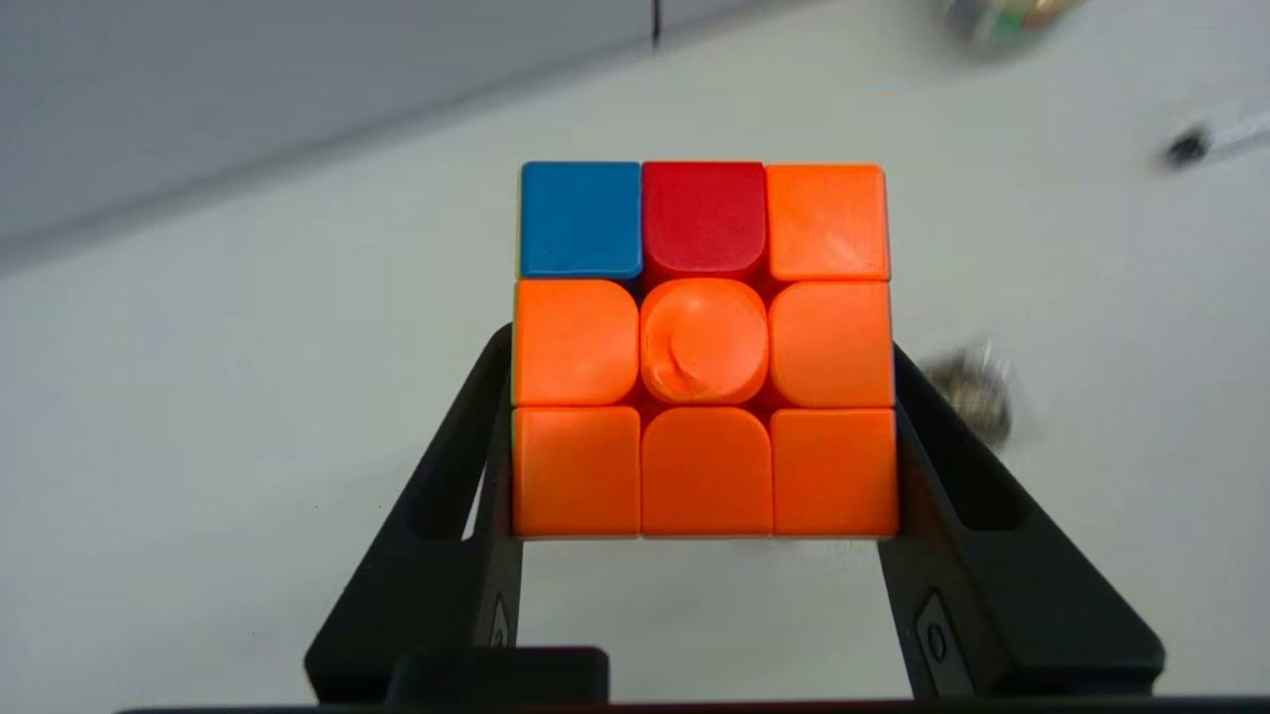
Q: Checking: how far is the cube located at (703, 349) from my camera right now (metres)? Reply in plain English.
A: The cube located at (703, 349) is at a depth of 0.100 metres.
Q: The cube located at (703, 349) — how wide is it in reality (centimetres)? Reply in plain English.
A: Width-wise, the cube located at (703, 349) comes in at 2.0 centimetres.
